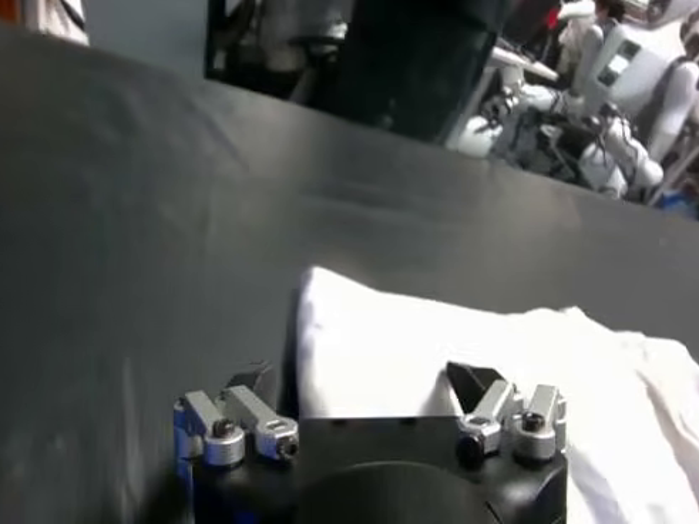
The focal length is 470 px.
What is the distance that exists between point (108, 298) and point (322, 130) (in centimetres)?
29.9

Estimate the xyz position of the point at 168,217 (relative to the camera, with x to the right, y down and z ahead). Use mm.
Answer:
(-118, -29, 304)

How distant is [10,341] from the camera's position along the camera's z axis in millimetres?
207

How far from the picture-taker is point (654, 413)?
0.280 m

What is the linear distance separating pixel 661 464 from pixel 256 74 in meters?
1.581

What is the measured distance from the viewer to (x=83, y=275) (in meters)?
0.247

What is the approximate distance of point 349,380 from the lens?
25.4 centimetres

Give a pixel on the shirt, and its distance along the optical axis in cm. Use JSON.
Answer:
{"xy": [573, 356], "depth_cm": 29.6}

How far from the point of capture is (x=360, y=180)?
43.3 centimetres

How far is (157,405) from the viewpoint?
20.9cm

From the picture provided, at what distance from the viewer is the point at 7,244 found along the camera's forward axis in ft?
0.803

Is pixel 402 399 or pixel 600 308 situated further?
pixel 600 308

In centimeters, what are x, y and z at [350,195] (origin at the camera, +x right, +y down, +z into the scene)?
(0.1, -5.7, 40.7)

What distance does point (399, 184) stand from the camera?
1.493ft

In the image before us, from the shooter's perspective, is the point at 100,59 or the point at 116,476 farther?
the point at 100,59

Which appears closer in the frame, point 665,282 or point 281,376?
point 281,376

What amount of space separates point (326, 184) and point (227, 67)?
4.665ft

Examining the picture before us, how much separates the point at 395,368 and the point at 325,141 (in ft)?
0.895
